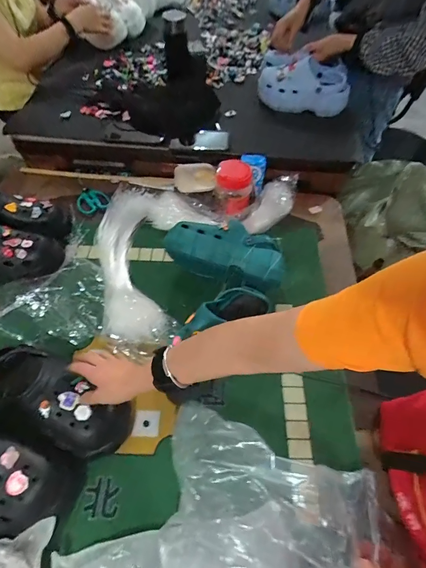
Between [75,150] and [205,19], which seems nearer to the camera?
[75,150]

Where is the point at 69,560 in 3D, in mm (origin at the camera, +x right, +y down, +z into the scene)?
(-209, 403, 460)

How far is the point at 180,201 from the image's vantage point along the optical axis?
86.9cm

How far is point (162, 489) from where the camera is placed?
52.5 cm

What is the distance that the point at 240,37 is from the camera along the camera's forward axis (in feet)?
4.359

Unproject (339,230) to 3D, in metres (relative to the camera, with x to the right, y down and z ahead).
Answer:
(0.365, -0.155, 0.911)

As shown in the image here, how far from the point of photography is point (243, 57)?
1.182 meters

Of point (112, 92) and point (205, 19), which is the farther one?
point (205, 19)

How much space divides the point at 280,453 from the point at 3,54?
140.2 centimetres

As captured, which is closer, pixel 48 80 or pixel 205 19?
pixel 48 80

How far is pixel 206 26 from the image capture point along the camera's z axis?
1441 millimetres

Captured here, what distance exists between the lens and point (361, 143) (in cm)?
117.8

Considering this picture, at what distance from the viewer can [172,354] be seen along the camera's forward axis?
40.9cm

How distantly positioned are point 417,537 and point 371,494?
2.93 inches

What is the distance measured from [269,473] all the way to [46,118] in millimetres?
1083

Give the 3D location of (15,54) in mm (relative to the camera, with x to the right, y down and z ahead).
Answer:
(-639, -743, 1023)

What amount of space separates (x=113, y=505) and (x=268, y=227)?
697 mm

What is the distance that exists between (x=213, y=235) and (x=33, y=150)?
0.658 meters

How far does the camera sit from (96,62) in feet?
3.713

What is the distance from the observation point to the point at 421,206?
1004 mm

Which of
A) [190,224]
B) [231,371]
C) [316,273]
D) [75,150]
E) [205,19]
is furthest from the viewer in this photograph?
[205,19]

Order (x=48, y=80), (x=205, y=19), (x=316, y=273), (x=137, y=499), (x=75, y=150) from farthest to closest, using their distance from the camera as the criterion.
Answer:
(x=205, y=19)
(x=48, y=80)
(x=75, y=150)
(x=316, y=273)
(x=137, y=499)

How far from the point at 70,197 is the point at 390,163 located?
1005 millimetres
